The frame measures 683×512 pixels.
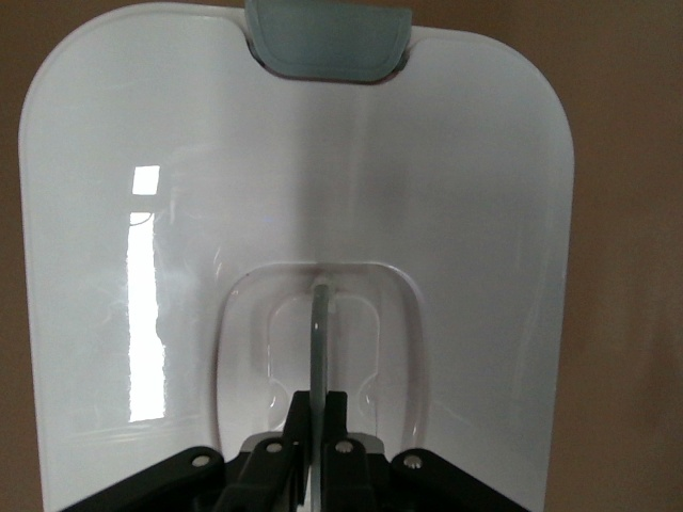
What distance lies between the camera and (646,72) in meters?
0.344

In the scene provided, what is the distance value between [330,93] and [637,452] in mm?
490

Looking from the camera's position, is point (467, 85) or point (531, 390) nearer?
point (467, 85)

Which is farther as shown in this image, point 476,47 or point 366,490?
point 476,47

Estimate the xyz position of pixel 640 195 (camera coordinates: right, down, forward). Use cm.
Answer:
(26.2, -5.7, 36.2)

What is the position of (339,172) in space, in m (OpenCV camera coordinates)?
(-0.002, -0.040, 0.187)

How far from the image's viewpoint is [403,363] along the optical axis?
0.206m

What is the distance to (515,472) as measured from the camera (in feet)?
0.717

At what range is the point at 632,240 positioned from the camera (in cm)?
37.1

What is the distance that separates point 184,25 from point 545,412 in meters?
0.253

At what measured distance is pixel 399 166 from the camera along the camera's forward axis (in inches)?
7.51

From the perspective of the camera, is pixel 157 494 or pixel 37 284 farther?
pixel 37 284

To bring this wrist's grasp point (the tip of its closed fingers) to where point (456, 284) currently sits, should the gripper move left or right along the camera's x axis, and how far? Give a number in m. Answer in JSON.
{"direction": "right", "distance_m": 0.065}

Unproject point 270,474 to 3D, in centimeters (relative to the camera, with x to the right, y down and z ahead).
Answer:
(-1.9, 5.4, 10.3)

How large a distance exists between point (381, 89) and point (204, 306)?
0.415ft

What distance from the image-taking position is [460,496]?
96 millimetres

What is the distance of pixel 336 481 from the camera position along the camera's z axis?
96 millimetres

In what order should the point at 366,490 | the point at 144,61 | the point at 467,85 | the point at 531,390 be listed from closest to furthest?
1. the point at 366,490
2. the point at 144,61
3. the point at 467,85
4. the point at 531,390

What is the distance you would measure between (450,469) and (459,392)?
0.110 m

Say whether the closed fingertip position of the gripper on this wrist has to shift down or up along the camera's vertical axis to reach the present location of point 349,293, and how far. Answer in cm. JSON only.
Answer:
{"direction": "up", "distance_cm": 4.6}

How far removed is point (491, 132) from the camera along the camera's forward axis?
0.195m

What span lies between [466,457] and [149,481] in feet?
0.539

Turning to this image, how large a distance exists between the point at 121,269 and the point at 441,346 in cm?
15.4

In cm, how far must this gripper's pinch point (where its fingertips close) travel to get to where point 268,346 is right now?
4.4

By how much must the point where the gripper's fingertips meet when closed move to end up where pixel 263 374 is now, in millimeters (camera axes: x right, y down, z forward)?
(-28, -9, 29)

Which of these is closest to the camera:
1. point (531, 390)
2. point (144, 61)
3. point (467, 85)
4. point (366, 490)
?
point (366, 490)

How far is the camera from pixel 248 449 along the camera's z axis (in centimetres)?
12.1
